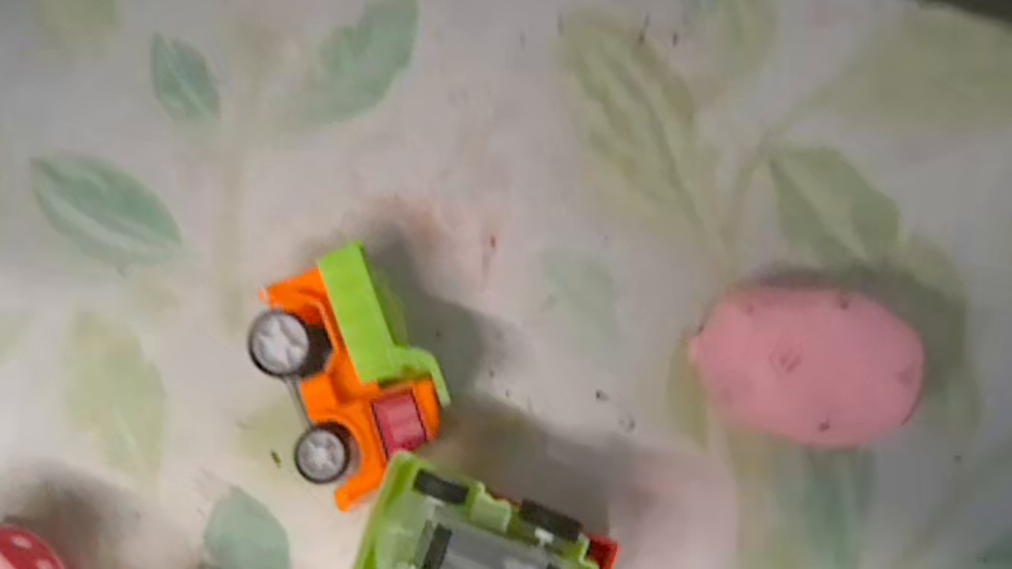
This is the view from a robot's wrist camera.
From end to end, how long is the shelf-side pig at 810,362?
about 4.8 centimetres

